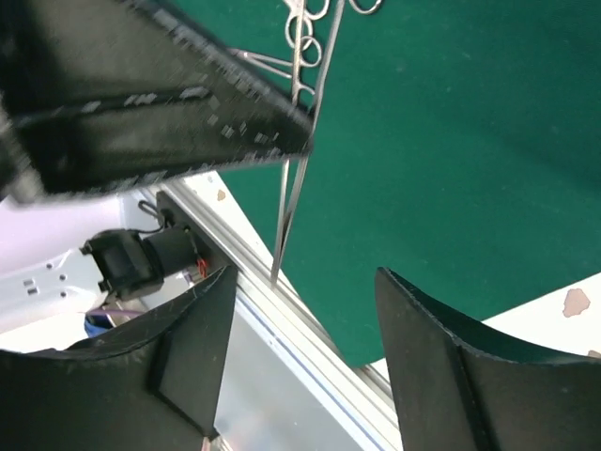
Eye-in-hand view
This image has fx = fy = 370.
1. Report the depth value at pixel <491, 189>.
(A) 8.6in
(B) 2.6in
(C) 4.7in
(A) 8.6in
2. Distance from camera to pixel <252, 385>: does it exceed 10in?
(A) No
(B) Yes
(B) Yes
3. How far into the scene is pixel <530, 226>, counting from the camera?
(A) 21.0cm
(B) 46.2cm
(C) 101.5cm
(A) 21.0cm
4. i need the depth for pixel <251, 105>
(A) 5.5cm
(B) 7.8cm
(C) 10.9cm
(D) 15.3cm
(C) 10.9cm
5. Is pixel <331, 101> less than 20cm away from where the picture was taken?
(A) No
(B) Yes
(A) No
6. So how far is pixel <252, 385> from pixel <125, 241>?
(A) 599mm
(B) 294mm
(B) 294mm
